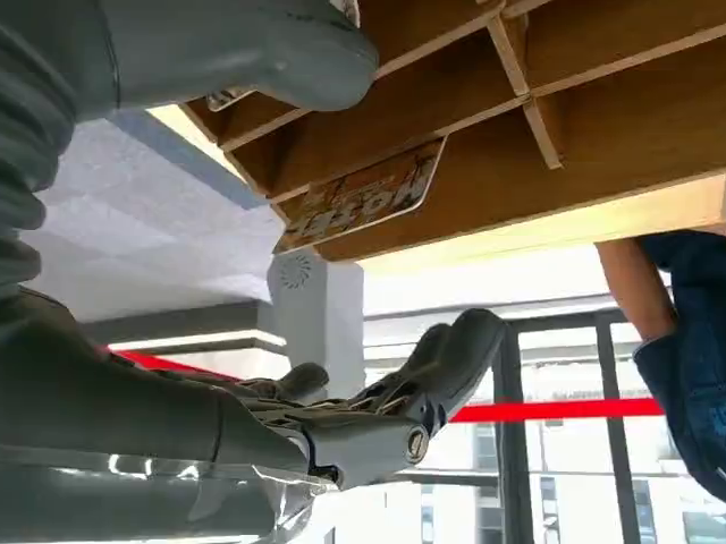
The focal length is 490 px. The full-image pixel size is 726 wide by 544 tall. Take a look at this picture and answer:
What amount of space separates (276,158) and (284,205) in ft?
0.062

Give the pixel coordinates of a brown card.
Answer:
(359, 211)

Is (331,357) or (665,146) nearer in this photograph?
(665,146)

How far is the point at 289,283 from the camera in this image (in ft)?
4.136

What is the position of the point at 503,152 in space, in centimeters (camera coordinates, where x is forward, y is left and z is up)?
(16.7, -4.8, 4.1)

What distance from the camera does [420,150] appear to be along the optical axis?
0.504 feet

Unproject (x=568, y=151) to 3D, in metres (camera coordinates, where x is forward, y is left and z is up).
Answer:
(0.153, -0.065, 0.038)

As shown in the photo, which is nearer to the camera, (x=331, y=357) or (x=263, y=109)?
(x=263, y=109)

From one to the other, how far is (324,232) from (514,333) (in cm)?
284.7

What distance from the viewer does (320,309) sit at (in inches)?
46.85

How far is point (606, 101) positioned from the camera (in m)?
0.154

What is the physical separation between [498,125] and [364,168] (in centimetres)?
5.0

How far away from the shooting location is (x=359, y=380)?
127.2cm

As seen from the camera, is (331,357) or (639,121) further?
(331,357)

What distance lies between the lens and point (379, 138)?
0.530ft

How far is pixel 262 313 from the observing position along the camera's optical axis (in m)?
2.772

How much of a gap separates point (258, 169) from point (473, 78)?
0.083m

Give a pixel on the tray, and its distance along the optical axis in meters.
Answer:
[631,102], 0.149 meters

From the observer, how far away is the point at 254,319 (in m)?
2.749
